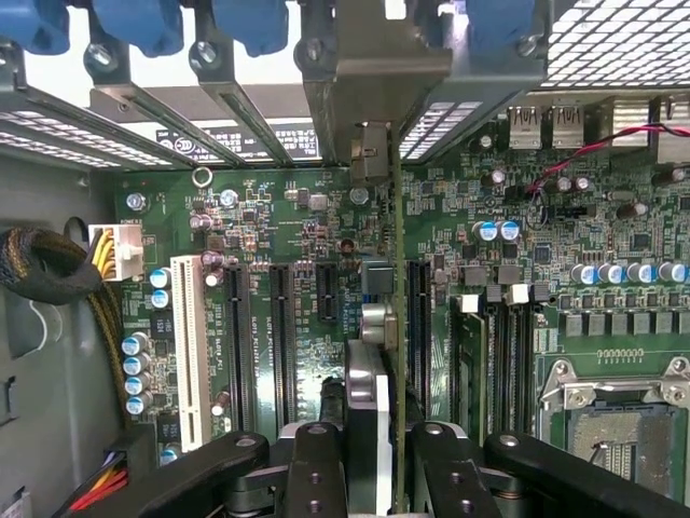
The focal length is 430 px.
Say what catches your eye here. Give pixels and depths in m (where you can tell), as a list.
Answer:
- CPU socket (620,422): 0.197 m
- gpu (396,325)
- green motherboard (291,217): 0.190 m

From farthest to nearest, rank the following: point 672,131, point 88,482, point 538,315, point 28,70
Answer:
point 538,315 > point 88,482 > point 672,131 > point 28,70

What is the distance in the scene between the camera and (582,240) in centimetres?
19.2

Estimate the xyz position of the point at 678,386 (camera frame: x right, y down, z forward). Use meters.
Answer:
(0.155, 0.057, 0.194)

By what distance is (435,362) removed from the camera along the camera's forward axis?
0.640 ft

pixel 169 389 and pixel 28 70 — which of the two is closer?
pixel 28 70

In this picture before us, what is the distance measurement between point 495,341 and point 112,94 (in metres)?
0.172

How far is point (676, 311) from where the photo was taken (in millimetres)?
192

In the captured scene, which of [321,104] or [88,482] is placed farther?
[88,482]

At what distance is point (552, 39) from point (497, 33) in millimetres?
50

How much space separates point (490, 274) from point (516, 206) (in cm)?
3.3

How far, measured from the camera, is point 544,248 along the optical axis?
19.1cm

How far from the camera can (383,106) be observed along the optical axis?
10.3cm

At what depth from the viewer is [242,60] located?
8.1 centimetres

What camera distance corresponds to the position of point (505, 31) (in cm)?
7.4

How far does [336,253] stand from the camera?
0.191 m

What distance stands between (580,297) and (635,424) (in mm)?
67

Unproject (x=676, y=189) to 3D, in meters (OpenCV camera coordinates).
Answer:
(0.151, -0.034, 0.191)
